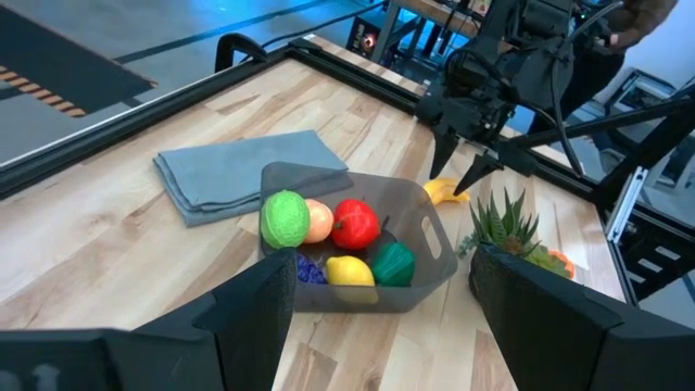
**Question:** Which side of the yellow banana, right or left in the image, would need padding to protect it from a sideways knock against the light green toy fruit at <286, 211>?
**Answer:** Left.

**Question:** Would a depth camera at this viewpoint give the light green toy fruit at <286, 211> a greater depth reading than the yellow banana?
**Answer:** No.

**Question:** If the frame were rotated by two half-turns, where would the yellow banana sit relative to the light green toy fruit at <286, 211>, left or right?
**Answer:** Right.

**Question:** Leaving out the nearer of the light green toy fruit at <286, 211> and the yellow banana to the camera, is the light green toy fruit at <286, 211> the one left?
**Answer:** No.

